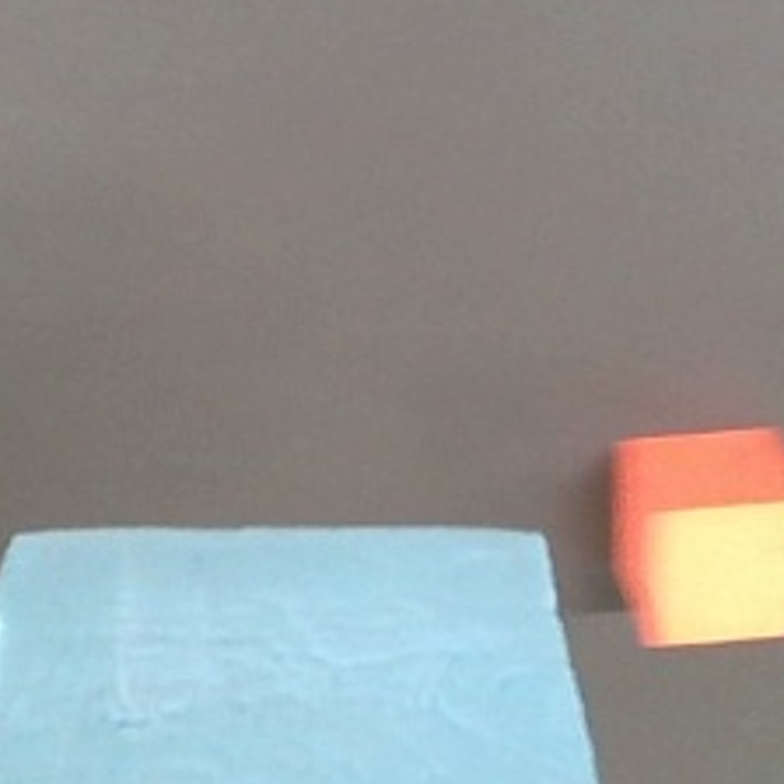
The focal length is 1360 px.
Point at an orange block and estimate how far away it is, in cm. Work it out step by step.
Location: (719, 537)
Edges: (719, 432), (719, 642)
Span in the image = 642 - 432 = 210 px
Real span: about 8.6 cm
Distance = focal length * real span / span in the image = 1360 * 8.6 / 210 = 55.7 cm
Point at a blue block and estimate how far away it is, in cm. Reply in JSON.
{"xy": [257, 740], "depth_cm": 12.6}
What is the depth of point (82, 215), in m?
0.524
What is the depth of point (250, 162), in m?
0.518
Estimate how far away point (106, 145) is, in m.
0.514
